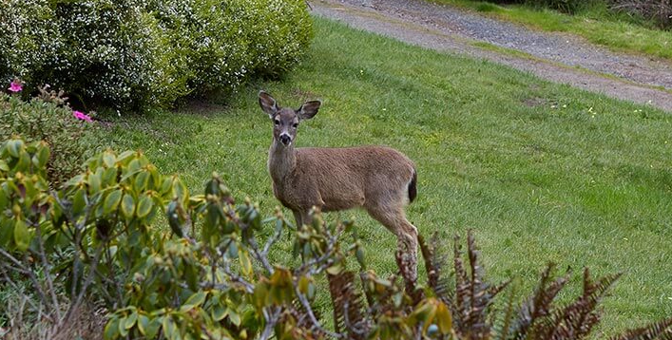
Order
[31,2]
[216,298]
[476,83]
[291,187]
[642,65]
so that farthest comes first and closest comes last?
1. [642,65]
2. [476,83]
3. [31,2]
4. [291,187]
5. [216,298]

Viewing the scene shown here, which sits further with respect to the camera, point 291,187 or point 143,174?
point 291,187

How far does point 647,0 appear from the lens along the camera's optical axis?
81.2 feet

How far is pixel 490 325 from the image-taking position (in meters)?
4.97

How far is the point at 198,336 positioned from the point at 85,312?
132 cm

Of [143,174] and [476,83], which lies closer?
[143,174]

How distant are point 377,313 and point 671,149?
428 inches

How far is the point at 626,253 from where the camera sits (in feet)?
34.6

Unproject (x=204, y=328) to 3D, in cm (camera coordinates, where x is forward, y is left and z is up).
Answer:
(436, 44, -53)

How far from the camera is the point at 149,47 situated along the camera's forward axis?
12206 millimetres

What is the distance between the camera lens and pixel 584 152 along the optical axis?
14065 millimetres

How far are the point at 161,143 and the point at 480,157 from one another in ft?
11.1

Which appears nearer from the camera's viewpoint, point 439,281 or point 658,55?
point 439,281

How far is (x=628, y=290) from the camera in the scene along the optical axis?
945cm

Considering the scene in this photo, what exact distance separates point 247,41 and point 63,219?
9019 millimetres

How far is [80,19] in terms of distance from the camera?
11998mm

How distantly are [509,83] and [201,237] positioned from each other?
12.8m

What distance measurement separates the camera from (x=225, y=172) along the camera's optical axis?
10888 millimetres

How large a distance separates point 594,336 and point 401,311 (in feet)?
13.4

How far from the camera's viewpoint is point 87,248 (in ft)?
18.8

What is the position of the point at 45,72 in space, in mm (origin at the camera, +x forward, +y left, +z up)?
(11877, 2654, 889)

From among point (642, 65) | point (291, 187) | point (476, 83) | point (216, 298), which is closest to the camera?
point (216, 298)

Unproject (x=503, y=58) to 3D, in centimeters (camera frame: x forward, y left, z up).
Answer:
(1979, -254, 169)
